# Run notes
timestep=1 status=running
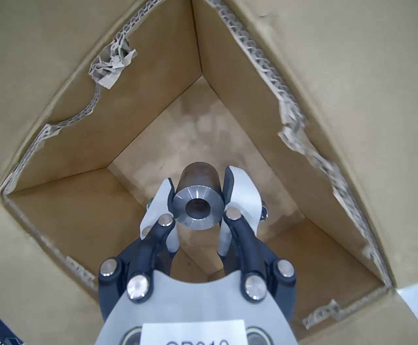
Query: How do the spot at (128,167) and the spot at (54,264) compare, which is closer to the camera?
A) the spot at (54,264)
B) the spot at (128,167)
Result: A
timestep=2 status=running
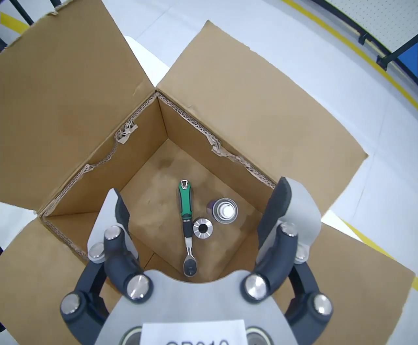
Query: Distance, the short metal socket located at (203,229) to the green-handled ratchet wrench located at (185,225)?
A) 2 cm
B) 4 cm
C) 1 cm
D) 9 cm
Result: B
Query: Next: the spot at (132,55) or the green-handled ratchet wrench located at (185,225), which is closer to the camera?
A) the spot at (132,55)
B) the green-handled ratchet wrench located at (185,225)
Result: A
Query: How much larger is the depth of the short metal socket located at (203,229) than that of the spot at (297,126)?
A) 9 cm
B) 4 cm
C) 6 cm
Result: A
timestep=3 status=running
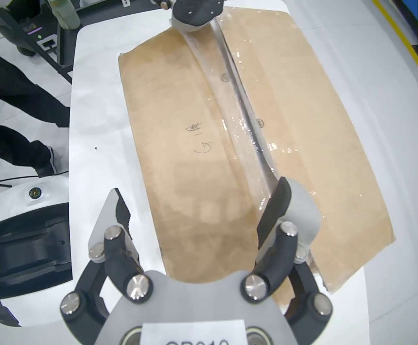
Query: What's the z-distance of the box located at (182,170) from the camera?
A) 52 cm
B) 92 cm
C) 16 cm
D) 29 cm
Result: C
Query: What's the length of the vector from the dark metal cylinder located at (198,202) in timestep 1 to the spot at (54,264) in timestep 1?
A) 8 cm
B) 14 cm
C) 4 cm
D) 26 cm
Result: B
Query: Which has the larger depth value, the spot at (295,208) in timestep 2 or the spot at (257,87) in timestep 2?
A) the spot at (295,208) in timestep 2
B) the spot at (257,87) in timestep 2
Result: B
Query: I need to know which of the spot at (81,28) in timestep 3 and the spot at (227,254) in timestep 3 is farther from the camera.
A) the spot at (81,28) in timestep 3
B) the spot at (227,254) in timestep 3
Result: A
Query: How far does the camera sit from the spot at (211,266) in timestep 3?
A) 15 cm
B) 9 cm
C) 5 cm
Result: A
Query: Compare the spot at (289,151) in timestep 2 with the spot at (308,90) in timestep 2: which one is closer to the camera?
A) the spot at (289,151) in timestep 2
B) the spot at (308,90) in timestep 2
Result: A
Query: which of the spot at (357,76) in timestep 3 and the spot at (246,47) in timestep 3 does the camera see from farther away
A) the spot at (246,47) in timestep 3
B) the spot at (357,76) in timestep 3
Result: B
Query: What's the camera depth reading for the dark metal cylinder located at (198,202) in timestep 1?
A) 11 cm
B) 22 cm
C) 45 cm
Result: A
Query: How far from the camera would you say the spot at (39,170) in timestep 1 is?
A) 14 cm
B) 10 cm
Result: A
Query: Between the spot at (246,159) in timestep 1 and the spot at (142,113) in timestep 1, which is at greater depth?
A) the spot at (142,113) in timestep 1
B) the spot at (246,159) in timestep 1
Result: B
